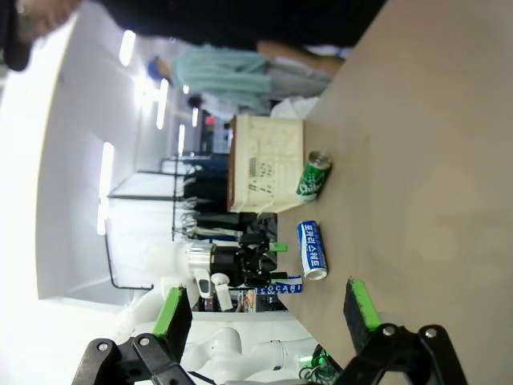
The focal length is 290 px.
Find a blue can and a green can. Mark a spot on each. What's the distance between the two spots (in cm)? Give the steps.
Blue can: pixel (313, 251), depth: about 62.2 cm
Green can: pixel (313, 177), depth: about 63.5 cm
Gap across the image: about 16.1 cm
Depth gap = 63.5 - 62.2 = 1.3 cm
Straight-line distance = sqrt(gap across the image^2 + depth gap^2) = sqrt(16.1^2 + 1.3^2) = 16.2 cm
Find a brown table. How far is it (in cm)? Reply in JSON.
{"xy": [417, 160], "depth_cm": 32.3}
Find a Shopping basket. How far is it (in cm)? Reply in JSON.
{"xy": [269, 172], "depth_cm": 81.3}
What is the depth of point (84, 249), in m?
2.54
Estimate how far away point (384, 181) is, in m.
0.40
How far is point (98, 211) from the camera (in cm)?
286.0
